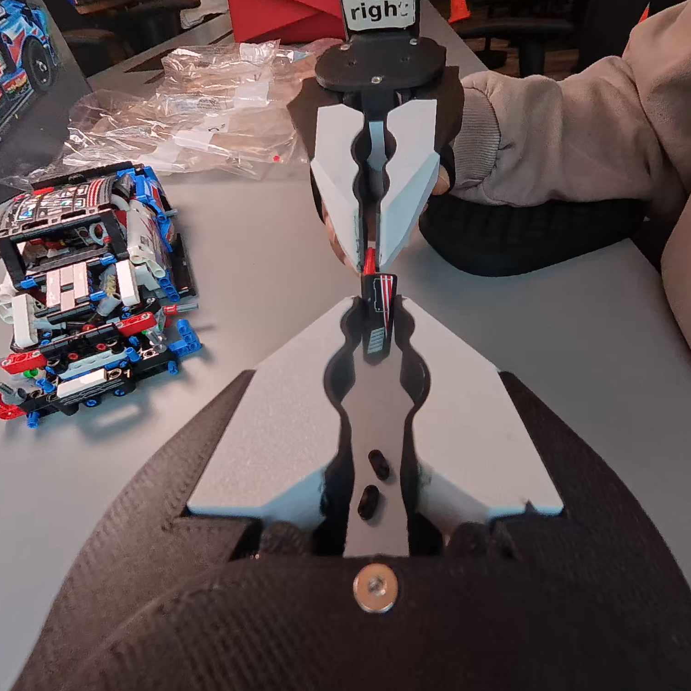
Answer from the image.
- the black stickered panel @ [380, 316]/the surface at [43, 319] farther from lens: The surface at [43, 319].
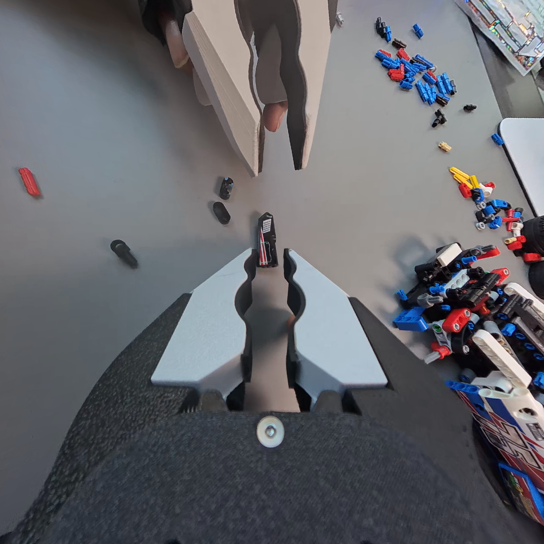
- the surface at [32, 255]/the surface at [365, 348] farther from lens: The surface at [32, 255].
